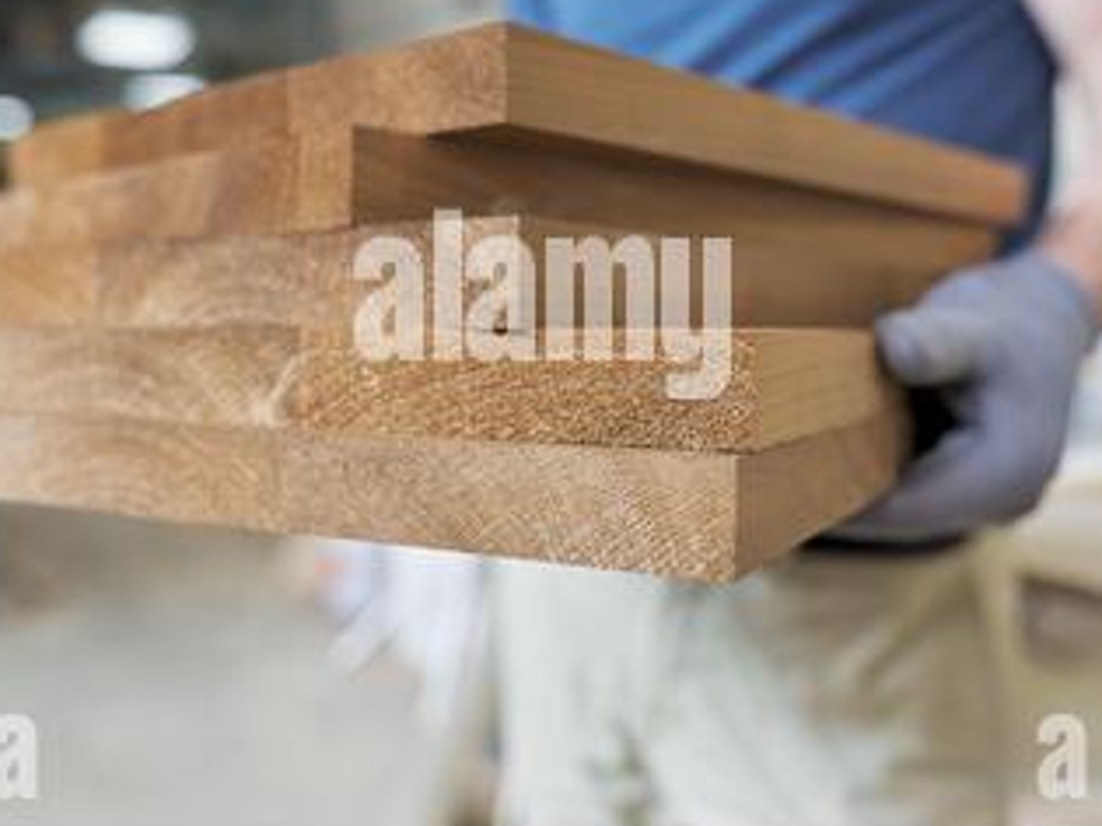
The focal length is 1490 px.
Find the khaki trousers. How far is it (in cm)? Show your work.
Location: (757, 698)
Edges: (502, 708), (1005, 691)
Span in the image = √((1005 − 502)² + (708 − 691)²) = 503 px
Real span ≈ 34.9 cm
Depth = focal length × real span ÷ span in the image = 1490 × 34.9 ÷ 503 = 103.4 cm
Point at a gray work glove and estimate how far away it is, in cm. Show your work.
Location: (984, 393)
Edges: (918, 540), (1037, 253)
Span in the image = √((1037 − 918)² + (540 − 253)²) = 311 px
Real span ≈ 17.2 cm
Depth = focal length × real span ÷ span in the image = 1490 × 17.2 ÷ 311 = 82.4 cm
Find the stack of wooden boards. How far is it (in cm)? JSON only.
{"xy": [260, 299], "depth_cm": 72.5}
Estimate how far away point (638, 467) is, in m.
0.607
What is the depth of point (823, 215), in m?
0.880
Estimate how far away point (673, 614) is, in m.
1.024
